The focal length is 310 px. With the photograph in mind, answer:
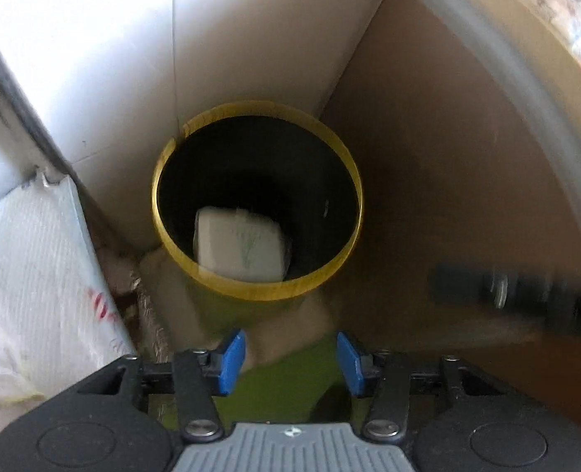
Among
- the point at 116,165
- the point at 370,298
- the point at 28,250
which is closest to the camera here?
the point at 28,250

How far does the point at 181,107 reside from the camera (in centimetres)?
33.9

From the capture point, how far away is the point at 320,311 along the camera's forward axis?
28.52 inches

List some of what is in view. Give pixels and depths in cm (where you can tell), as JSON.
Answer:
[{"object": "blurred dark bar", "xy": [526, 296]}, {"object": "pale carton", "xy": [244, 248], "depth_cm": 42.1}, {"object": "white woven sack", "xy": [27, 267], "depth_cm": 25.7}]

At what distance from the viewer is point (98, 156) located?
1.111ft

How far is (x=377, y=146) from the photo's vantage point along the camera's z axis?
377 mm

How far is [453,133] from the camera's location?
0.26 m

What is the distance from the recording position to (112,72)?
9.43 inches

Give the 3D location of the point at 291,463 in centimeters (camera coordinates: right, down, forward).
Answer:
(0.0, 4.3, 4.7)

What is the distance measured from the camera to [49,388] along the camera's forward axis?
8.91 inches

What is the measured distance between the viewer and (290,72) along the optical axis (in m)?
0.36

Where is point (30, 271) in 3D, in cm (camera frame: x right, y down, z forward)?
(-29.3, 3.2, 25.6)

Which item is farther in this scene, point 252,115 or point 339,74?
point 339,74

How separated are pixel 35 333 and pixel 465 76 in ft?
1.65

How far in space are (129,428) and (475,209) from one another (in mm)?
317

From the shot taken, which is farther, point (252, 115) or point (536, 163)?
point (252, 115)

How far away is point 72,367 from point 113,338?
6.5cm

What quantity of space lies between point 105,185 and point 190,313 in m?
0.35
